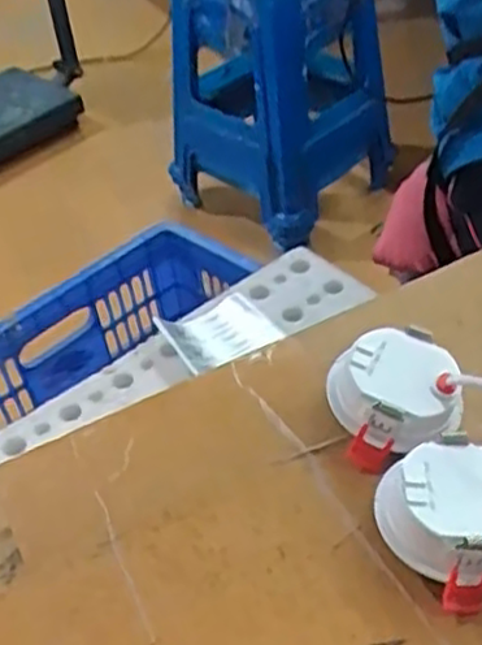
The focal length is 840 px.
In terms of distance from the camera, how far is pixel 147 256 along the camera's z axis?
1.280 meters

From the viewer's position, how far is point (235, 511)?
0.407 metres

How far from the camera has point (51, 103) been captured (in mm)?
2610

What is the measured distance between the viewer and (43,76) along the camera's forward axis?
102.03 inches

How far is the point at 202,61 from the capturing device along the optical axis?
1.811 m

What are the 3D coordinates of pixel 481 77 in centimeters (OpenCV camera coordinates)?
(26.5, -26.9, 93.4)

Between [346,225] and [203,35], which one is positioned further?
[346,225]

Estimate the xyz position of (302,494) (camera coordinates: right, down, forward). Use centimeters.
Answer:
(3.0, 8.6, 41.4)

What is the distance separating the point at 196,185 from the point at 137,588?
1.766 m

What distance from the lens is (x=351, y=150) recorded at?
6.212 ft

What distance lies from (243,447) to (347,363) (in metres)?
0.070

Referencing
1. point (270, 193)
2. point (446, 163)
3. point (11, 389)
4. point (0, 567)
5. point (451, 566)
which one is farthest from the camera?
point (270, 193)

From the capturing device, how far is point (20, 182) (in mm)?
2418

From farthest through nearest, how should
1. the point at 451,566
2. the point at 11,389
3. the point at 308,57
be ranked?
the point at 308,57, the point at 11,389, the point at 451,566

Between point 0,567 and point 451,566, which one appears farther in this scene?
point 0,567

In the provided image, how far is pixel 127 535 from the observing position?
40.5 centimetres

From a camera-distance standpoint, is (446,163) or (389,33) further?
(389,33)

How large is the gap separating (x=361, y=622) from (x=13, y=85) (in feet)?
7.662

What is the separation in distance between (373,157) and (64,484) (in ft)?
5.364

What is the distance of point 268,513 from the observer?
0.405m

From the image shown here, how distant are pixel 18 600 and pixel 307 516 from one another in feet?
0.458

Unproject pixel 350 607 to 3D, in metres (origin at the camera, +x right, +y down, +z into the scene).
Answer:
(0.049, 0.128, 0.370)

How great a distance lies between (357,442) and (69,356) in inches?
35.35
